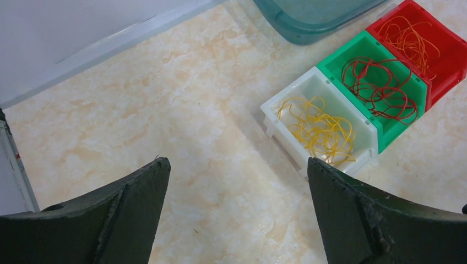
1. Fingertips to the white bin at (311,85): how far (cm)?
around 30.7 centimetres
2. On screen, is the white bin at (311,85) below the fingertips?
no
